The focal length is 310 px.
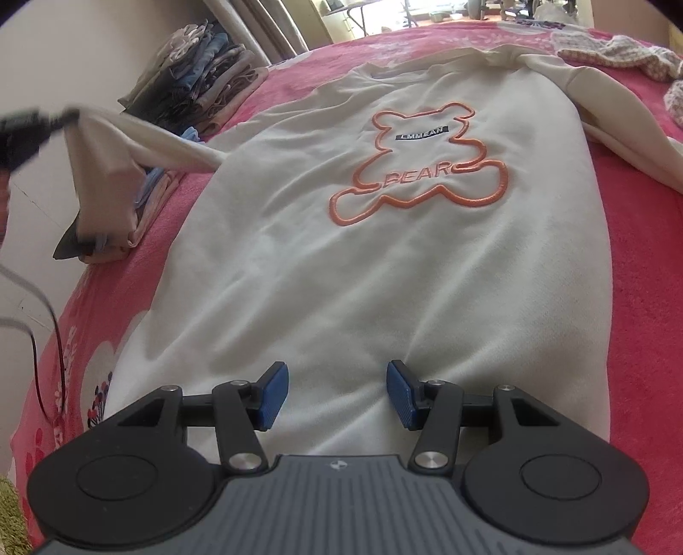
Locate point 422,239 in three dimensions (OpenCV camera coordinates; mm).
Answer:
(49, -31, 181)

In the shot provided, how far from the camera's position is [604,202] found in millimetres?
146

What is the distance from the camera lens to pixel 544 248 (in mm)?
123

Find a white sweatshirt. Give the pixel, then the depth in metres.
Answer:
(384, 265), 0.184 metres

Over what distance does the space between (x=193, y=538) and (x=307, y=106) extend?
17.13 inches

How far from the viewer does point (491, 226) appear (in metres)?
0.158

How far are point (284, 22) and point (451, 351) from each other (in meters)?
1.795

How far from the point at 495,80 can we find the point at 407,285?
27.6cm

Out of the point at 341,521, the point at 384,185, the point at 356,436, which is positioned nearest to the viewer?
the point at 341,521

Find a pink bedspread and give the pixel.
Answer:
(649,299)

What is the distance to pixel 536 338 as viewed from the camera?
0.342ft

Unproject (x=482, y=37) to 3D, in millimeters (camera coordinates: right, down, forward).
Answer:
(234, -417, 354)

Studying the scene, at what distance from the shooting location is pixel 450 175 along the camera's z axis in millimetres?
196

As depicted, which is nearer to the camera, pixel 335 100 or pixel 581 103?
pixel 581 103

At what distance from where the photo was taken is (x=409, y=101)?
11.55 inches

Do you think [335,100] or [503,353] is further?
[335,100]

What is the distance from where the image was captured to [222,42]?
0.487 m

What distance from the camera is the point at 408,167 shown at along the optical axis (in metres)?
0.228

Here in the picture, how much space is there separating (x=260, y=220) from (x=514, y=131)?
0.222m
